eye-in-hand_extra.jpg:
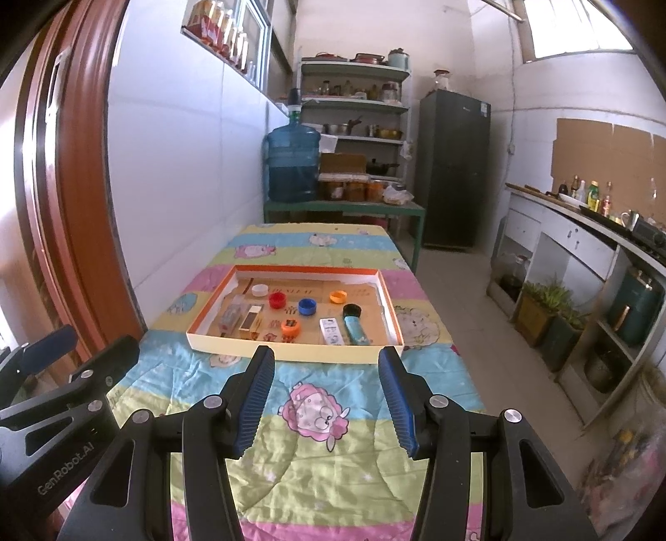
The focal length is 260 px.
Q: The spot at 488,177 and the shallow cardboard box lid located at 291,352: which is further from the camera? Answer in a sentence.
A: The spot at 488,177 is farther.
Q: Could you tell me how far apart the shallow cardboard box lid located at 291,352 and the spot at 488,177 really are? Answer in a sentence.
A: That's roughly 2571 millimeters.
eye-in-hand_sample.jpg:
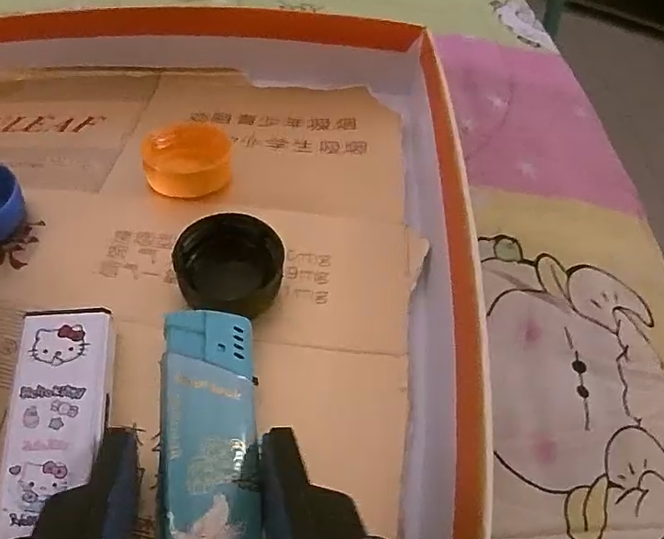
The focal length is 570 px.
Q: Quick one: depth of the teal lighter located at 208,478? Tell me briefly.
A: Estimated at 112 millimeters.
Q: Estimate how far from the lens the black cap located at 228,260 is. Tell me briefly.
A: Roughly 157 millimeters from the viewpoint.
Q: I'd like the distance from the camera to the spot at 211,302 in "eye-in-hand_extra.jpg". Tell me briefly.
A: About 405 millimeters.
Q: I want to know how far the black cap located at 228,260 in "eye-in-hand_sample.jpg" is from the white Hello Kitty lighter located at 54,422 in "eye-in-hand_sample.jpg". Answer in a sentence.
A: It's about 66 millimeters.
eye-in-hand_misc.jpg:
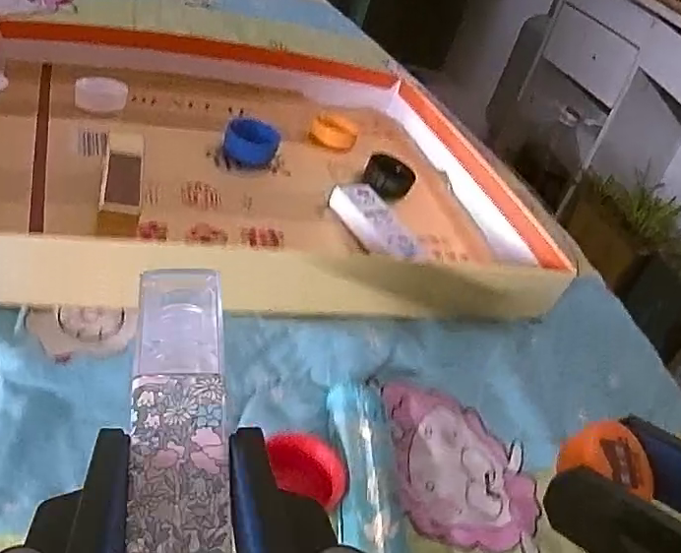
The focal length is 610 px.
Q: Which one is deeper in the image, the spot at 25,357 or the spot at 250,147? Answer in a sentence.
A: The farther one is the spot at 250,147.
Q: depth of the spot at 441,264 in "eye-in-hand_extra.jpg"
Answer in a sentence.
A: I'd estimate 1942 millimeters.
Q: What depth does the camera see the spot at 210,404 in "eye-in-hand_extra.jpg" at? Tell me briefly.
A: Maybe 73 millimeters.
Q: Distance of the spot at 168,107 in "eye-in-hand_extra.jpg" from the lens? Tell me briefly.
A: About 332 millimeters from the camera.
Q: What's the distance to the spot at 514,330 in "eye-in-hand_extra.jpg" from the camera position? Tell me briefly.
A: Maybe 1182 millimeters.
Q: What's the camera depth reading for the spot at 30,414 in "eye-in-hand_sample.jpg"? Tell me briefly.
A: About 115 millimeters.
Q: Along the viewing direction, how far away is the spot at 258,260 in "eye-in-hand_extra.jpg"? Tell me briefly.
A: About 619 millimeters.
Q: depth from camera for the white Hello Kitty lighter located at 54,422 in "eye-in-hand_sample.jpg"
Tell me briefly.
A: Maybe 115 millimeters.
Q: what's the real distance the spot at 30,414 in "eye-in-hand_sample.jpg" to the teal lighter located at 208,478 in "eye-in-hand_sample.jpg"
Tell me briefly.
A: Looks like 45 millimeters.
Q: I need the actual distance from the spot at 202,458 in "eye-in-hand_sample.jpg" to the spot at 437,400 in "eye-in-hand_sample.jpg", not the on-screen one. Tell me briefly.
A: About 59 millimeters, straight-line.
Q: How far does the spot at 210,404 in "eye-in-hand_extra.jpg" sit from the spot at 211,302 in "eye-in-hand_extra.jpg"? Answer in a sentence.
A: It's about 368 millimeters.
